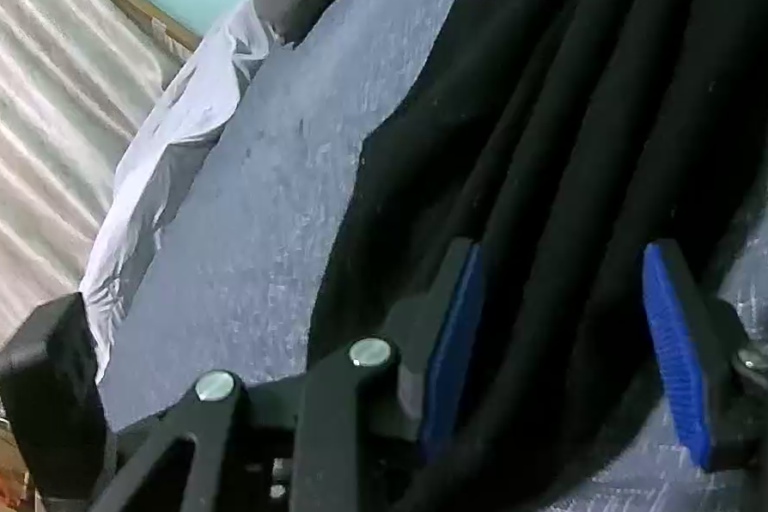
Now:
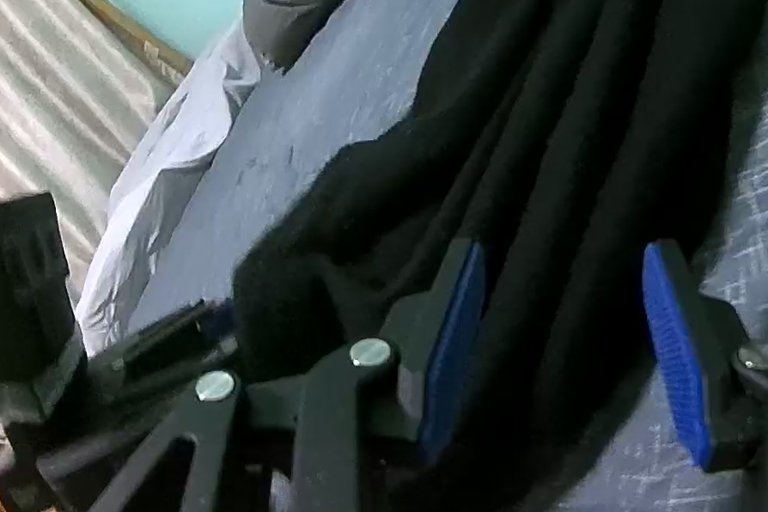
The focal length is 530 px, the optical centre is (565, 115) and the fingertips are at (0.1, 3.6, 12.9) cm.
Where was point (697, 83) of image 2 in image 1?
[737, 44]
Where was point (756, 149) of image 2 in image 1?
out of view
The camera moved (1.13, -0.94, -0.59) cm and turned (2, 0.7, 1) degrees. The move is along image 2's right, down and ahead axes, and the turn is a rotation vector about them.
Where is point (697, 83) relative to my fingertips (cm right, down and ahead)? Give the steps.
Same point in image 1: (737, 44)
Lens distortion: too large to triangulate
Depth ~ 18.1 cm
Right of the camera = (x - centre x) * depth / focal length = (697 - 565) * 18.1 / 530 = 4.5 cm
Down from the camera = (y - centre y) * depth / focal length = (83 - 115) * 18.1 / 530 = -1.1 cm
From the fingertips = (right, down, depth) - fingertips = (4.5, -1.1, 18.1) - (0.1, 3.6, 12.9) = (4.4, -4.7, 5.2) cm
Would closing now pinch that exact spot? no
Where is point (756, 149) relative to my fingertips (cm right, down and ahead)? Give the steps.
Same point in image 1: out of view, so can't triangulate
Depth ~ 18.4 cm
Right of the camera ~ 7.0 cm
Down from the camera ~ 1.2 cm
From the fingertips = (right, down, depth) - fingertips = (7.0, 1.2, 18.4) - (0.1, 3.6, 12.9) = (6.9, -2.4, 5.5) cm
Would closing now pinch that exact spot? no
